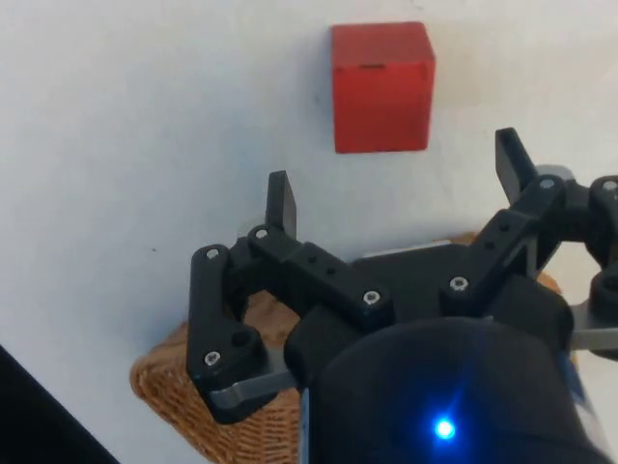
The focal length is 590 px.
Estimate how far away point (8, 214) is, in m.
0.407
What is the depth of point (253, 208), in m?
0.397
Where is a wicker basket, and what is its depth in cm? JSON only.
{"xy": [265, 439], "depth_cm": 52.6}
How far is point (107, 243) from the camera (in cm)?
42.1
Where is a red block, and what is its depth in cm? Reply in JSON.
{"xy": [382, 62], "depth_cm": 27.4}
